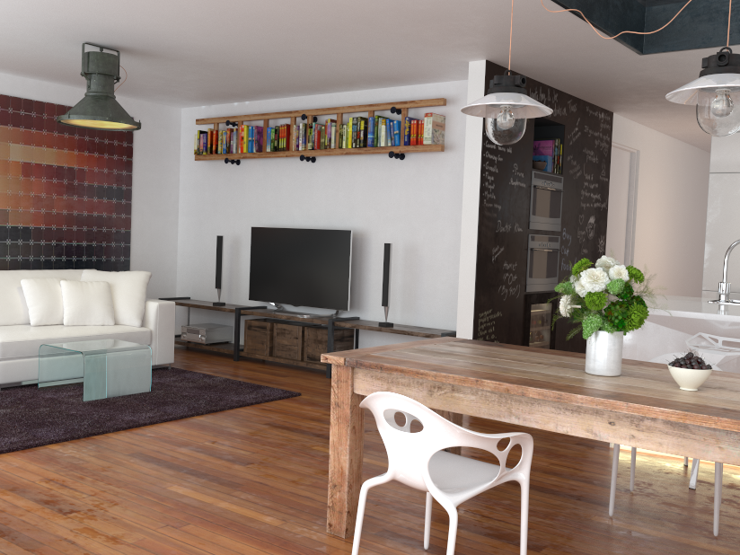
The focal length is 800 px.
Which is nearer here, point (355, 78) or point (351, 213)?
point (355, 78)

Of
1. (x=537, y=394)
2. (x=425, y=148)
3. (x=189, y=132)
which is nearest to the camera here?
(x=537, y=394)

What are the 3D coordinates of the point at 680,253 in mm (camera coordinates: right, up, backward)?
(3755, 288, -9592)

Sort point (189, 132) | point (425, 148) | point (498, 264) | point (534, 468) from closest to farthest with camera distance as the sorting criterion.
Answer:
1. point (534, 468)
2. point (498, 264)
3. point (425, 148)
4. point (189, 132)

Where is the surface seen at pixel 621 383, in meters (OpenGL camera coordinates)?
(0.89, -0.37, -2.80)

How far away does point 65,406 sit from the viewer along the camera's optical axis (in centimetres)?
526

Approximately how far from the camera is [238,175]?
26.2ft

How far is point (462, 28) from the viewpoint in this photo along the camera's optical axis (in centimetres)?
485

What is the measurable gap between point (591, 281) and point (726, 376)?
688mm

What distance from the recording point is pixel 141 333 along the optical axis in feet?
21.5

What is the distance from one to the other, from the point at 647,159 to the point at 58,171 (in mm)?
5928

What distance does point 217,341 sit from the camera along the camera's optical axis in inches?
311

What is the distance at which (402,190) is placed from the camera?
266 inches

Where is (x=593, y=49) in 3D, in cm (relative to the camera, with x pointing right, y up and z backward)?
(147, 150, -523)

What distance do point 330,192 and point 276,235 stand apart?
66 centimetres

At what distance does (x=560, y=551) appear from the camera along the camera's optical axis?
3.14m

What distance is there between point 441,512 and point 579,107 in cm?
452

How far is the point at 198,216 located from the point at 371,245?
91.1 inches

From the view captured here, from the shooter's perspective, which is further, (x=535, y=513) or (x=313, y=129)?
(x=313, y=129)

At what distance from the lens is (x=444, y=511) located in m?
3.56

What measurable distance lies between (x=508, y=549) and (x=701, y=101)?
1.83 meters

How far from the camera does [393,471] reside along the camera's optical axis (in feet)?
8.82

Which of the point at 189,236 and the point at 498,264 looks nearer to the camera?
the point at 498,264
